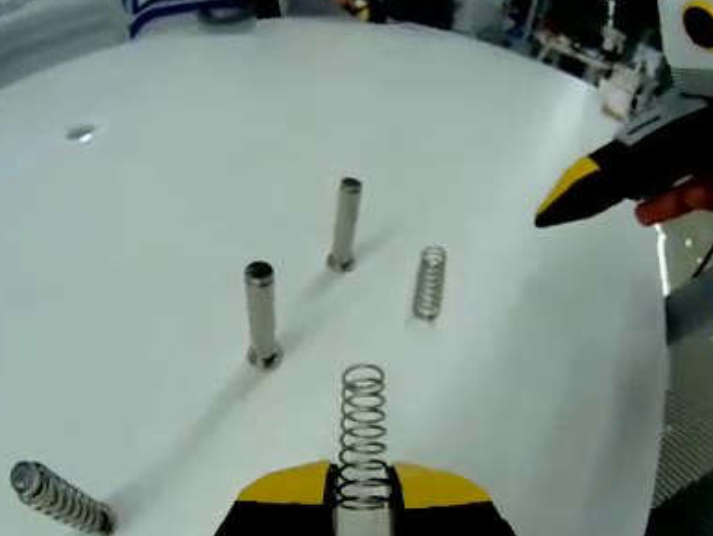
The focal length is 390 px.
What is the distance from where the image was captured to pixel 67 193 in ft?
0.877

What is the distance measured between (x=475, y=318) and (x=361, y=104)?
360 millimetres

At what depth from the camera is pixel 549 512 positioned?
0.140 m

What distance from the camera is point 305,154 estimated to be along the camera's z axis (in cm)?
35.1

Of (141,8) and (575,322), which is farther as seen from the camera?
(141,8)

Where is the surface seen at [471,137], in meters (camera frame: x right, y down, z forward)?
(0.142, -0.161, 0.451)

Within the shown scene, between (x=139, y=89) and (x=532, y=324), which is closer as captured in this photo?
(x=532, y=324)

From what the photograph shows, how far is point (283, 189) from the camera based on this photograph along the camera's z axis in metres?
0.300

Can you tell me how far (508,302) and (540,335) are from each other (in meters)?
0.031

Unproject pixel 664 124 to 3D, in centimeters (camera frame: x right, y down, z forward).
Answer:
(16.4, -7.8, 15.1)

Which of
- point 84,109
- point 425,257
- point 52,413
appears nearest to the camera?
point 52,413

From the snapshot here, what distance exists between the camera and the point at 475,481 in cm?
15.1

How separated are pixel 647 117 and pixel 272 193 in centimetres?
26.7

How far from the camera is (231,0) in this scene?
6.722 feet

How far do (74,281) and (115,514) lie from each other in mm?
149

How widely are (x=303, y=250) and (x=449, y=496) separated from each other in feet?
0.621

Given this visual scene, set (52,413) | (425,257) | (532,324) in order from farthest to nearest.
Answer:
(425,257) → (532,324) → (52,413)

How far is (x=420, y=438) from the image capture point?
165mm

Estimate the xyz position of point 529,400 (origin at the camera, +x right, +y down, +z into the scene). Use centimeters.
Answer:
(9.3, 7.0, 18.7)

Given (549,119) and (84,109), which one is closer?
(84,109)

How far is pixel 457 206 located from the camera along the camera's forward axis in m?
0.318

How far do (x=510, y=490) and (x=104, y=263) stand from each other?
0.870ft

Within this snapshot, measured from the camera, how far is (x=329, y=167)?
33.7 cm
